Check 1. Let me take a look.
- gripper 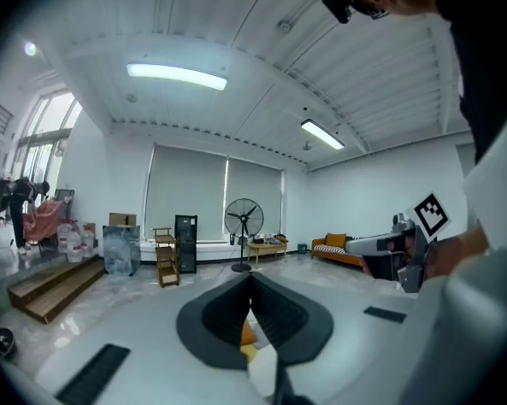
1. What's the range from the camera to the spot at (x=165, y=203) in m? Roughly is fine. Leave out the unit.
2.4
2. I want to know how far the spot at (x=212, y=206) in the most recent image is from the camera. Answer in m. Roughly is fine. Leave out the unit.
2.9
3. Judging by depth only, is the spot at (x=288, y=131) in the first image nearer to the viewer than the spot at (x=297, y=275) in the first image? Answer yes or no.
no
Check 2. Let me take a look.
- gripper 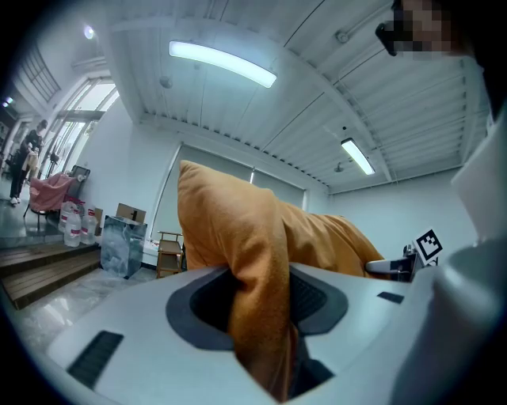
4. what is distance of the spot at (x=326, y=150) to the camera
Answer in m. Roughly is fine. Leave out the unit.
2.1
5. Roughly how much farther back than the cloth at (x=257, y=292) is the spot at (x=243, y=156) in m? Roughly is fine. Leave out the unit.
2.6
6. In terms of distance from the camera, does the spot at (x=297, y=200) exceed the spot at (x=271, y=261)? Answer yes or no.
yes
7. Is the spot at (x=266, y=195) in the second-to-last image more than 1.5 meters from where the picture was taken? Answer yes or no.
yes
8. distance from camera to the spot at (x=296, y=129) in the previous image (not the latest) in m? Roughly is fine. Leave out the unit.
2.5
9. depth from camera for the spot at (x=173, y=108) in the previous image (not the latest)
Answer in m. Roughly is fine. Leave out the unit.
1.8
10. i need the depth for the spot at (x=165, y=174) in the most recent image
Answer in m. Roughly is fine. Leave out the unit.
2.0
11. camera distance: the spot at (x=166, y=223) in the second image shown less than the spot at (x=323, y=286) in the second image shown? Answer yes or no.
no
